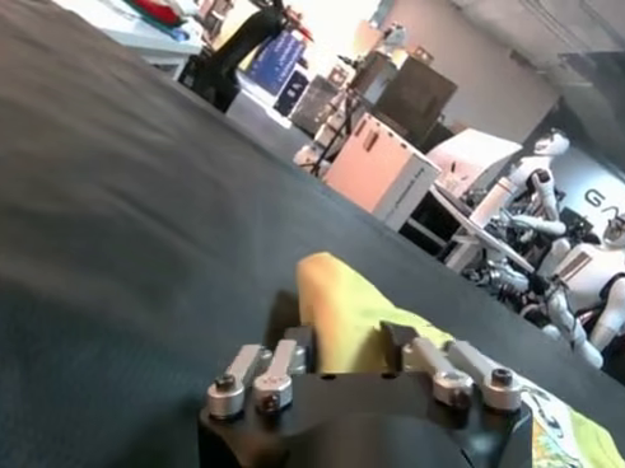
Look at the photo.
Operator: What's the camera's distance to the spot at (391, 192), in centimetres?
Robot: 125.2 cm.
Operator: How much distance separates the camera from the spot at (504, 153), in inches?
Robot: 93.6 in.
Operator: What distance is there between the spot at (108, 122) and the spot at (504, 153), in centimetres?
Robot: 244.4 cm.
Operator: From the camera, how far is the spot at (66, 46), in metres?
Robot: 0.419 m.
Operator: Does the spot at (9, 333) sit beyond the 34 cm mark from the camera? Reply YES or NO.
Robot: NO.
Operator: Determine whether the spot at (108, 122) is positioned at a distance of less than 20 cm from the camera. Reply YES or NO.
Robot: NO.
